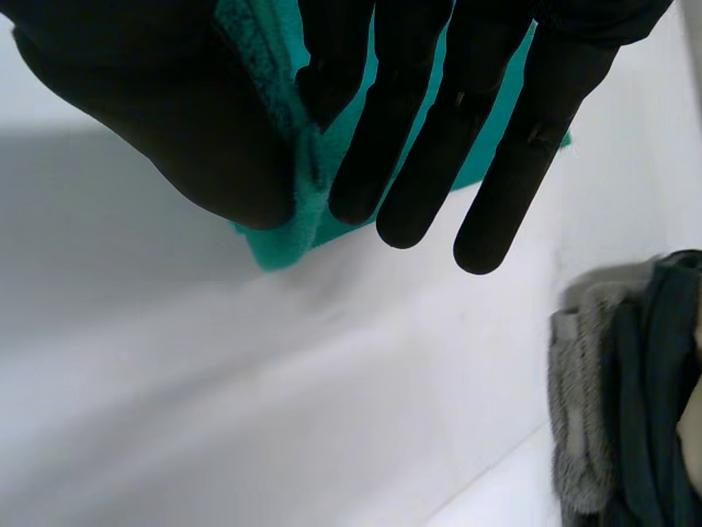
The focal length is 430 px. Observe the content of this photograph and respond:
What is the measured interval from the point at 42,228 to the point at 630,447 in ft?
1.141

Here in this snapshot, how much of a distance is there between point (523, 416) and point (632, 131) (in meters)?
0.320

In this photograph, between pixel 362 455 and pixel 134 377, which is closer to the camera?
pixel 134 377

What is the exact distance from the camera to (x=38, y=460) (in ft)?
0.514

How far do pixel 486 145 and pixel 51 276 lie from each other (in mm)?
265

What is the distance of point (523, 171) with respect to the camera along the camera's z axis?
0.119 m

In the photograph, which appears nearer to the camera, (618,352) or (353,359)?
(353,359)

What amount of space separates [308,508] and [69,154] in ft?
0.633

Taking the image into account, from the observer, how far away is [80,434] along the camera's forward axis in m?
0.164

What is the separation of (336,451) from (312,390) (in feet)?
0.118

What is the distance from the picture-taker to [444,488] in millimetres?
262

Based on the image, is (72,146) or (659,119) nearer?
(72,146)

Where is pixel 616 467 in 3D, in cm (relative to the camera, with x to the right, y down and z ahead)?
(18.5, 14.2, 29.3)

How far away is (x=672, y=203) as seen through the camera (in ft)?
1.575

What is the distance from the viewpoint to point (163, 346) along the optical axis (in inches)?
7.17

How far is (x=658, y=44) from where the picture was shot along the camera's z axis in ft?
1.610

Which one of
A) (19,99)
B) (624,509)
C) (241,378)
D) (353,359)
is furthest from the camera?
(624,509)

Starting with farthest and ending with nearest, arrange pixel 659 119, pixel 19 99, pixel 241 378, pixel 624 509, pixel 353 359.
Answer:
pixel 659 119
pixel 624 509
pixel 353 359
pixel 241 378
pixel 19 99

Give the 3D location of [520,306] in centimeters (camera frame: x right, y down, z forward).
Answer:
(12.5, 3.4, 31.3)

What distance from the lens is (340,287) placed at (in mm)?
231

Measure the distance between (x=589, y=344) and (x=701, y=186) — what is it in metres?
0.391

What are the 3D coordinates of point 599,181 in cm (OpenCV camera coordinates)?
(22.8, -7.1, 38.8)

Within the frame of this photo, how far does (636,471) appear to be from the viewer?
27.5cm
